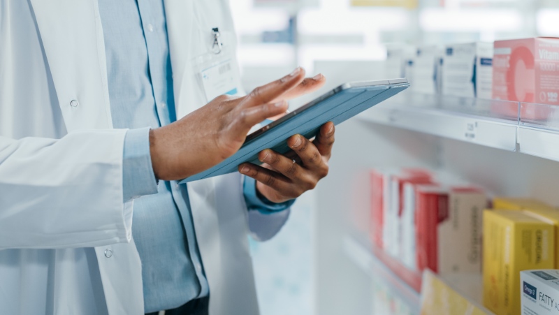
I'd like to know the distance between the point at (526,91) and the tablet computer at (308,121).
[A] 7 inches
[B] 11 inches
B
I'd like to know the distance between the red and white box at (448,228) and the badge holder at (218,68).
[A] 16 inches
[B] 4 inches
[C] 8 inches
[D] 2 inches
A
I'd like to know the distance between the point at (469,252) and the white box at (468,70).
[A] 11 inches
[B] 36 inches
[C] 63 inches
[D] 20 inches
A
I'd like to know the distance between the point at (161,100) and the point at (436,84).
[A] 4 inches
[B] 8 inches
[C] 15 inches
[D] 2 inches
C
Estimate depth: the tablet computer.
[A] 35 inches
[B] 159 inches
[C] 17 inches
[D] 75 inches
A
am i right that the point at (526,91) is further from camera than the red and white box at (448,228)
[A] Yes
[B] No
B
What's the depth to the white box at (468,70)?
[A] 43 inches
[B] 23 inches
A
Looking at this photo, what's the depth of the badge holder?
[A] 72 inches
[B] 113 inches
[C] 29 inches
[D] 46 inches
D
